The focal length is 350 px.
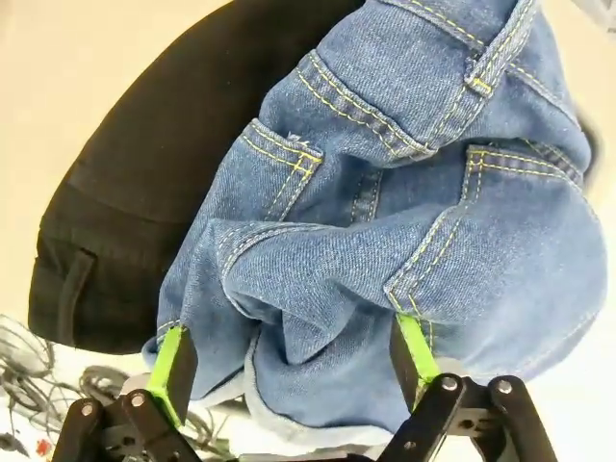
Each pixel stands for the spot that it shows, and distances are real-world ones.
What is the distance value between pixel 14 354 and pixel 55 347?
0.581 ft

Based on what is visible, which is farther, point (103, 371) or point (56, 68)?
point (103, 371)

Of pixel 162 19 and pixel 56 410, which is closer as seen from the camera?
pixel 162 19

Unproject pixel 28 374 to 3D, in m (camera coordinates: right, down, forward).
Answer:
(-0.709, 0.344, 0.635)

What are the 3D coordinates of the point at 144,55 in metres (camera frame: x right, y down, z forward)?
(-0.136, -0.153, 0.242)

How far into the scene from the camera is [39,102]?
0.823ft

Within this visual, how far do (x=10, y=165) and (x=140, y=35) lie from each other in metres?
0.211

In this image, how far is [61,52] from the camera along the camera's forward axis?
231 mm

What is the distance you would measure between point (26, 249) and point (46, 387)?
58.9 centimetres

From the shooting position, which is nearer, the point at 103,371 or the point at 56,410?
the point at 103,371

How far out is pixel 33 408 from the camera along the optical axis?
69.2cm

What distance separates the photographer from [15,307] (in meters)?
0.370

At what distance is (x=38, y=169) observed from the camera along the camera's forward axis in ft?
0.927

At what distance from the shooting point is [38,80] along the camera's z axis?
0.789 ft

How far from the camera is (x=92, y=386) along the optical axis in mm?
604

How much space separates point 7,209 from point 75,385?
22.18 inches

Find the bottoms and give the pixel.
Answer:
(404,213)

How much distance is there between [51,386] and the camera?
2.151ft
